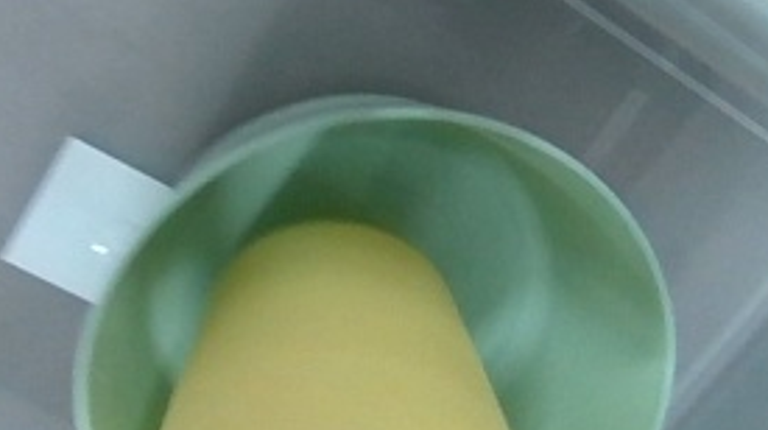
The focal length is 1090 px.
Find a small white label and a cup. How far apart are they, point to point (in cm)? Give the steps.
Small white label: pixel (76, 221), depth ≈ 23.9 cm
Cup: pixel (342, 411), depth ≈ 17.3 cm
Gap across the image ≈ 5.7 cm
Depth gap = 23.9 − 17.3 = 6.6 cm
Distance = √(gap across the image² + depth gap²) = √(5.7² + 6.6²) = 8.7 cm
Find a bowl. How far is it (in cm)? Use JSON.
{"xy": [579, 300], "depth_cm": 24.5}
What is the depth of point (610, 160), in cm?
24.8
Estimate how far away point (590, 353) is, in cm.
24.5
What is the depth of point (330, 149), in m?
0.243
